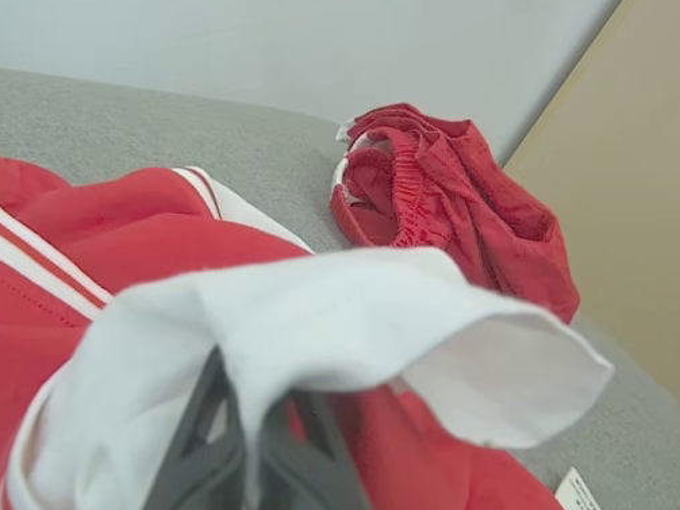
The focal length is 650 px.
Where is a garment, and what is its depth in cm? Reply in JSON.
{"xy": [423, 191], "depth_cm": 35.6}
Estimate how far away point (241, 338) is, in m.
0.086
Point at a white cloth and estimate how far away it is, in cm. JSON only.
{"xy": [350, 319], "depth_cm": 8.8}
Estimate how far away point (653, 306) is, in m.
1.047
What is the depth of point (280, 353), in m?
0.083
